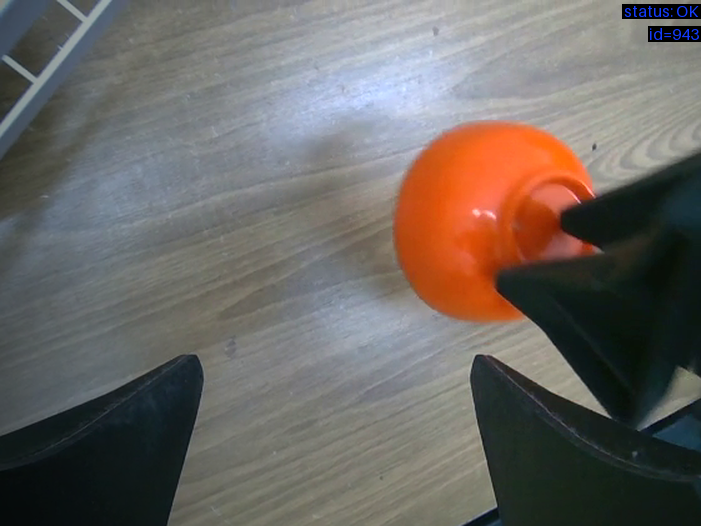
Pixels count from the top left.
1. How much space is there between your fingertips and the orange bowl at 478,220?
106mm.
